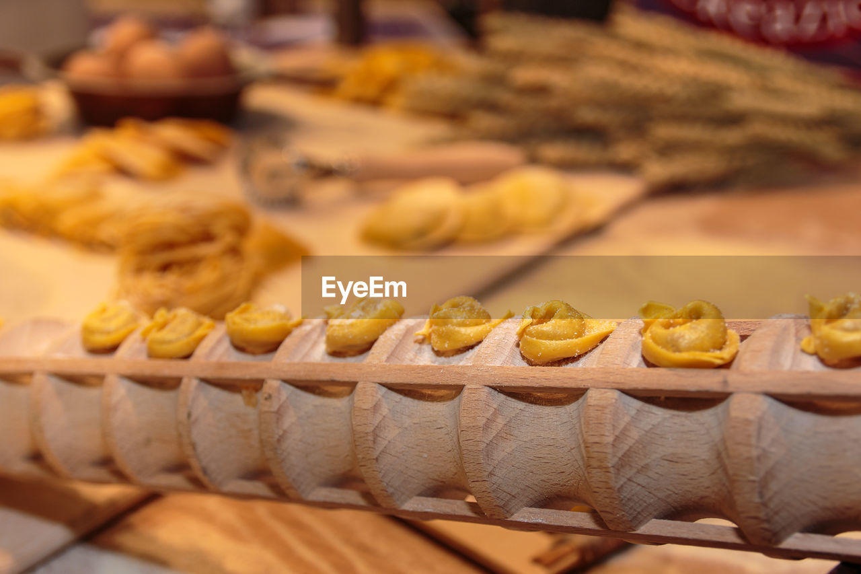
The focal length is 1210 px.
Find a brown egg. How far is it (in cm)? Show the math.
Position in the image: (153, 62)
Edge pixels: (123, 58), (181, 65)
Apparent size = √((181 − 123)² + (65 − 58)²) = 58 px
Physical size ≈ 4.7 cm
Depth = focal length × physical size ÷ apparent size = 1210 × 4.7 ÷ 58 = 98.1 cm
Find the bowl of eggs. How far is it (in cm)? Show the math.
Position in the image: (154, 74)
Edge pixels: (48, 73), (263, 74)
Apparent size = √((263 − 48)² + (74 − 73)²) = 215 px
Physical size ≈ 17.4 cm
Depth = focal length × physical size ÷ apparent size = 1210 × 17.4 ÷ 215 = 97.9 cm
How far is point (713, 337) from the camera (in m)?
0.471
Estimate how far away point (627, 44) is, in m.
0.948
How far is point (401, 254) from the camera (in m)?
0.791
